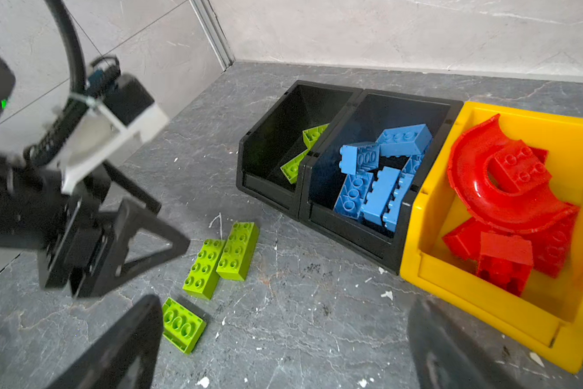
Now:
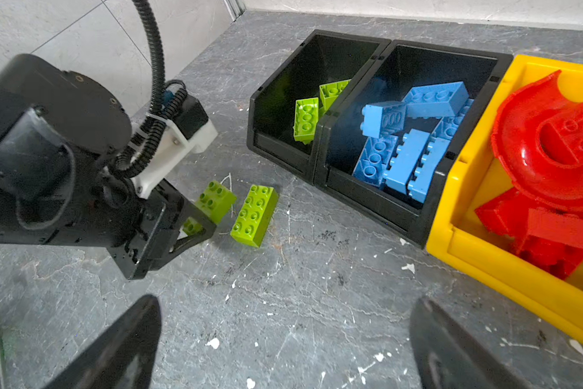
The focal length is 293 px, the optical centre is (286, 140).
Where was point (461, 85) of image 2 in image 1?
[424, 127]
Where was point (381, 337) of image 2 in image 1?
[364, 363]
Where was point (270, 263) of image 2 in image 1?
[259, 298]
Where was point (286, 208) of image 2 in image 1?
[274, 244]
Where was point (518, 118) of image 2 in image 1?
[469, 154]
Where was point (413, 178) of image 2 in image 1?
[387, 210]
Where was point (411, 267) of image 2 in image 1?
[389, 294]
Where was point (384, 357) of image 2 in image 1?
[367, 383]
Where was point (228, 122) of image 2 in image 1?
[218, 165]
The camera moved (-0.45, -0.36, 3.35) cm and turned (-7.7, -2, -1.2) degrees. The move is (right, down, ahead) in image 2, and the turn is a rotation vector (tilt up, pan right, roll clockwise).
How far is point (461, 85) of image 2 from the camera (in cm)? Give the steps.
Match in image 1: (424, 127)
Lens distortion: small
Corrected for the turn = (424, 127) rotated by (7.7, 2, 1.2) degrees = (440, 90)
Disparity in x = 440 - 461 = -21 px
Pixels from centre = 440 - 286 = 154 px
Depth = (focal length * move right - pixels from centre * move ahead) / disparity = (293 * (-0.45) - 154 * 3.35) / (-21) = (-131.85 - 515.9) / (-21) = -647.75 / (-21) = 30.8 cm
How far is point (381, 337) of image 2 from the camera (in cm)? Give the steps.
Match in image 1: (364, 363)
Lens distortion: small, but non-square pixels can throw off triangulation
Depth by eye ~ 24.1 cm
